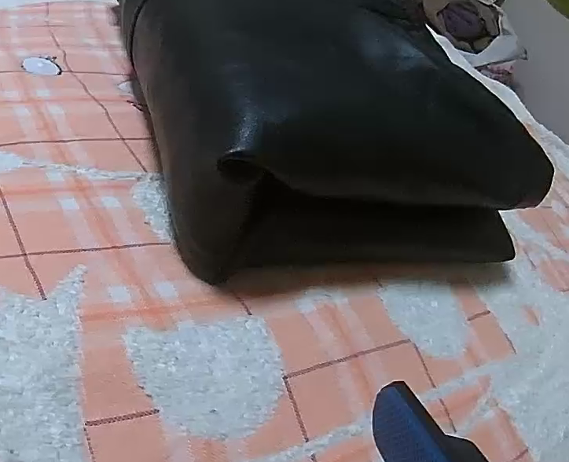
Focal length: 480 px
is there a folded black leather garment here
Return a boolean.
true
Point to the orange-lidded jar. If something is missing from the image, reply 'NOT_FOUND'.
NOT_FOUND
